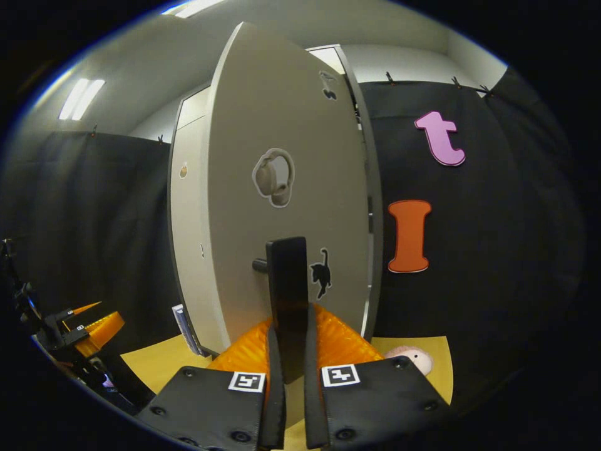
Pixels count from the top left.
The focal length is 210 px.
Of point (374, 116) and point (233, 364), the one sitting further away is point (374, 116).
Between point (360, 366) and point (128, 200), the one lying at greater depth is point (128, 200).
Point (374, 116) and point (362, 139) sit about 552 millimeters from each other.
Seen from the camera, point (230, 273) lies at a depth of 122 millimeters.
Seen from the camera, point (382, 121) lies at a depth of 669 millimeters.
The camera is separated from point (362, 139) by 303 millimeters.
